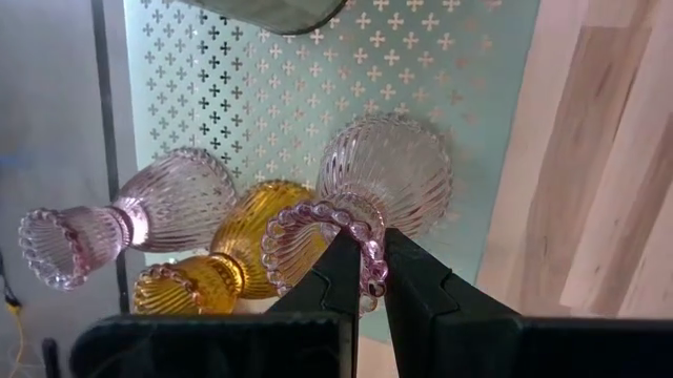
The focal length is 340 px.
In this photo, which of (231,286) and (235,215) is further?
(235,215)

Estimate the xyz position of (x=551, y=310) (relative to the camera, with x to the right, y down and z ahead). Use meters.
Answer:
(0.193, 0.107, 0.307)

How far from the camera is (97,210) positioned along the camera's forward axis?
0.523ft

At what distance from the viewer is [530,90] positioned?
0.274 m

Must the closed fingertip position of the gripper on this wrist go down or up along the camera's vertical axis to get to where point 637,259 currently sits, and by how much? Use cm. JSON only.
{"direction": "down", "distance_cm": 3.6}

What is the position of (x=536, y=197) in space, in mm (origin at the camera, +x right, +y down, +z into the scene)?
(170, 4, 291)

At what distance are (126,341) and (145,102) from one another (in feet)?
0.740

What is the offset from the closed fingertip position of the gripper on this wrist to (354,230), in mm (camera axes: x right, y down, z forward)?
(-5, -8, -9)

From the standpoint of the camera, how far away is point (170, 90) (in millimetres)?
211

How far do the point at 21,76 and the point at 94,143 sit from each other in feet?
2.066

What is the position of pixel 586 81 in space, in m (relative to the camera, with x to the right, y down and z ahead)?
(0.190, -0.086, 0.260)

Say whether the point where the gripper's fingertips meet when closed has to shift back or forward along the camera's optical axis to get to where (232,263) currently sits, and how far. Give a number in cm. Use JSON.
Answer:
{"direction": "forward", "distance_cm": 4.5}

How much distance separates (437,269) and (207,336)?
55mm

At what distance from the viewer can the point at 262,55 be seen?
0.184 meters

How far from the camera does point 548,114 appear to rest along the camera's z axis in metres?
0.274

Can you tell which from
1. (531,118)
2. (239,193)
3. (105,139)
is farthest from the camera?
(105,139)

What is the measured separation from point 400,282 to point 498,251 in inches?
10.75

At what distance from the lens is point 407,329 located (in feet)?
0.236

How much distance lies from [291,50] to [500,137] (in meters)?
0.111

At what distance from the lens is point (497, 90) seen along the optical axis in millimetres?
147

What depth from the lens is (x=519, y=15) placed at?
138 millimetres

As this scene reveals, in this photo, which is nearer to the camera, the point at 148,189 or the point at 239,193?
the point at 148,189

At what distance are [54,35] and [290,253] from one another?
2367 millimetres

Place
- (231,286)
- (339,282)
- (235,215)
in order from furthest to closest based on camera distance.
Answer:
(235,215)
(231,286)
(339,282)

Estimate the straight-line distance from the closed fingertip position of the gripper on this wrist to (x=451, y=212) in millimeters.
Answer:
73

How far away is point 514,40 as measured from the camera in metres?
0.141

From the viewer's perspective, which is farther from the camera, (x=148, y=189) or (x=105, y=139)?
(x=105, y=139)
